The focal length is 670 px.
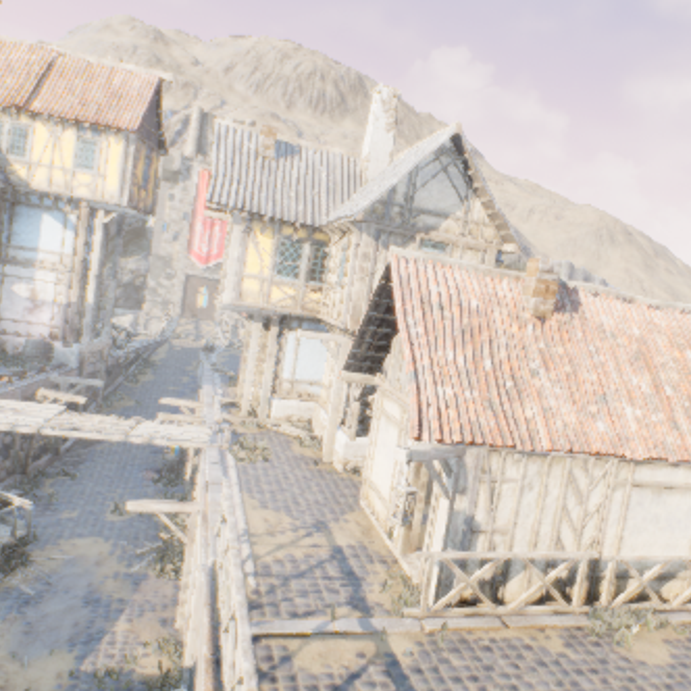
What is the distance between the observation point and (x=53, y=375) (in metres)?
27.3

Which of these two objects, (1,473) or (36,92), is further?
(36,92)

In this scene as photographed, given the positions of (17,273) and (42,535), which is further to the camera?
(17,273)

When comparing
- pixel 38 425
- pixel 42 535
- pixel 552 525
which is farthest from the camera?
pixel 42 535

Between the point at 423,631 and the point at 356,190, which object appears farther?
the point at 356,190

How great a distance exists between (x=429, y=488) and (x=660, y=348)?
6.76 meters

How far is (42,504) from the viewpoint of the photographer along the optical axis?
23329 millimetres

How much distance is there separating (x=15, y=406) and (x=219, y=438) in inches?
225

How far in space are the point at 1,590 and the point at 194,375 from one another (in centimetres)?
2349

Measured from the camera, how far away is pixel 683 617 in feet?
37.8

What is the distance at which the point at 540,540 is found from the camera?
443 inches

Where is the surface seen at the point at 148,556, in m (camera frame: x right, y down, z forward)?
(-5.38, 6.04, 20.08)

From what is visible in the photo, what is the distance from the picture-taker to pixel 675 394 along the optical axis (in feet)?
41.5

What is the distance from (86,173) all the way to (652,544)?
85.0 ft

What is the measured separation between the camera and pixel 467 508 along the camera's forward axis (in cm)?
1088

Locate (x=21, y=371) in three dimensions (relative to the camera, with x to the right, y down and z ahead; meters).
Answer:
(-11.04, 0.97, 25.82)

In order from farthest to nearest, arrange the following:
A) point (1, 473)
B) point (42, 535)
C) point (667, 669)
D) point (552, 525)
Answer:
point (1, 473) > point (42, 535) > point (552, 525) > point (667, 669)

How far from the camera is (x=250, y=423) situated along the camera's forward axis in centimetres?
2297

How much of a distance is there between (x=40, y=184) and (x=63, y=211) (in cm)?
127

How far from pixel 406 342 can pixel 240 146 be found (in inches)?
562

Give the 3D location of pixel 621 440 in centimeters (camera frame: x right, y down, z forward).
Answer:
(508, 175, 1151)

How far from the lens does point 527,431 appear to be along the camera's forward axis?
11.0 meters

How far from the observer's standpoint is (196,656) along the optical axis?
482 inches
